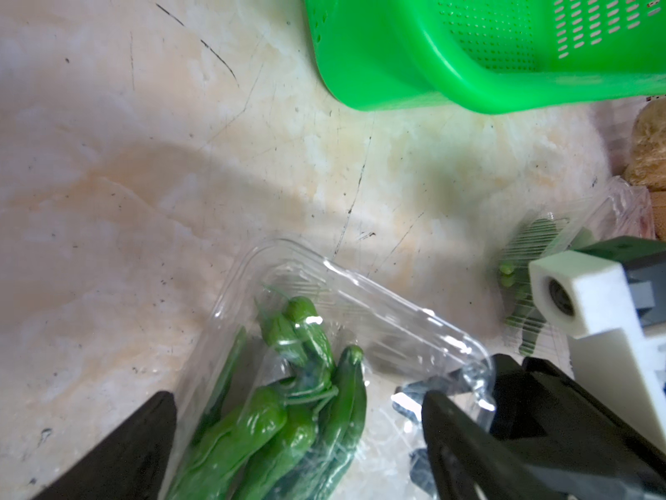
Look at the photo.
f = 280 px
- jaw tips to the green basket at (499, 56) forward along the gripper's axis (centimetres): 26.2
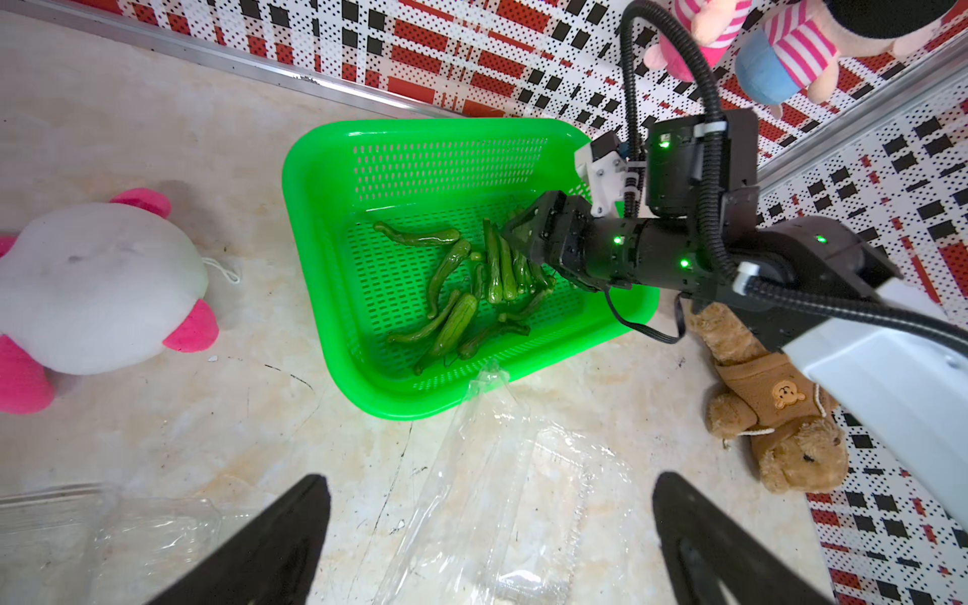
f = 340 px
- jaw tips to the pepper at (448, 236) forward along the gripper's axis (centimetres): 34.1
